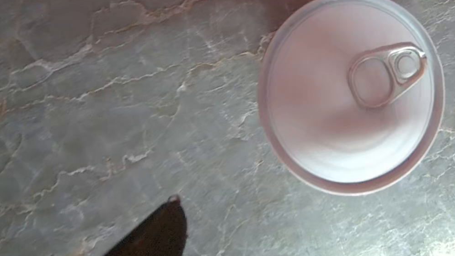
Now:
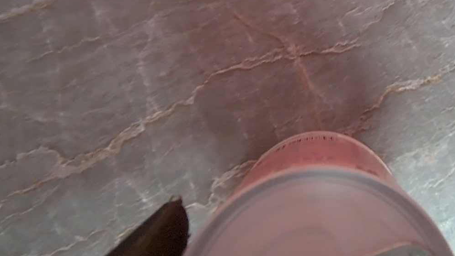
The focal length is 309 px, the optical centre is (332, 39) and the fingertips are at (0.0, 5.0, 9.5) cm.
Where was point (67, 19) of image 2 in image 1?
out of view
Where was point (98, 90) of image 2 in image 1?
out of view
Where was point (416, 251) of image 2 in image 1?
[414, 52]
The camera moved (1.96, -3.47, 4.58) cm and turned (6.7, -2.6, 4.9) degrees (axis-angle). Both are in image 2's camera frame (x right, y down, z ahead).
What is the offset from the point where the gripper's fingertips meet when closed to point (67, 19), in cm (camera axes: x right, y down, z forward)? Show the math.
Same point in image 1: out of view, so can't triangulate
Depth ≈ 14.2 cm
Right of the camera = (x - centre x) * depth / focal length = (67 - 332) * 14.2 / 309 = -12.2 cm
Down from the camera = (y - centre y) * depth / focal length = (19 - 39) * 14.2 / 309 = -0.9 cm
Offset = (right, down, depth) - fingertips = (-12.2, -0.9, 14.2) - (0.0, 5.0, 9.5) = (-12.2, -5.9, 4.7) cm
Between the fingers? no
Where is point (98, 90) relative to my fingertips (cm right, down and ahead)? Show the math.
Same point in image 1: out of view, so can't triangulate
Depth ≈ 13.8 cm
Right of the camera ≈ -10.5 cm
Down from the camera ≈ 2.1 cm
Offset = (right, down, depth) - fingertips = (-10.5, 2.1, 13.8) - (0.0, 5.0, 9.5) = (-10.5, -2.9, 4.3) cm
Between the fingers? no
